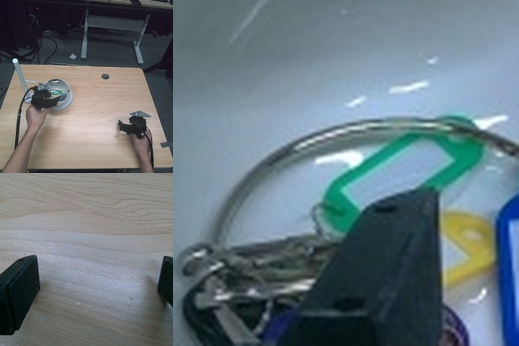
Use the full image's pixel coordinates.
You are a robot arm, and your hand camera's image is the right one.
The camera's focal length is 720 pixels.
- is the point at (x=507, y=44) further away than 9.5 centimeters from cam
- yep
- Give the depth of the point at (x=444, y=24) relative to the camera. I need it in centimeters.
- about 18.3 centimeters
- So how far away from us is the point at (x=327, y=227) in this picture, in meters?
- about 0.184 meters
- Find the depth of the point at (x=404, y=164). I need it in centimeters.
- about 19.5 centimeters
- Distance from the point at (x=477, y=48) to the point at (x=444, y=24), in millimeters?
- about 11 millimeters
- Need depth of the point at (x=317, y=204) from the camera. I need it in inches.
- about 7.5 inches
